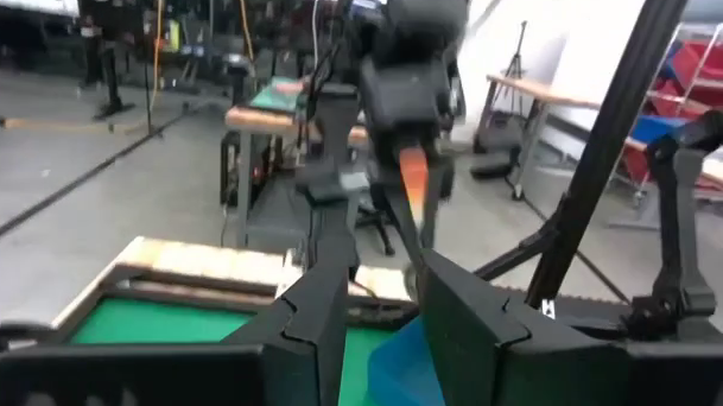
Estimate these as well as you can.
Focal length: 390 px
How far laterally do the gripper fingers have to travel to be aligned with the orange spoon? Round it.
0.04 m to the right.
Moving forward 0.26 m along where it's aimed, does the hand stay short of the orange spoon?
no
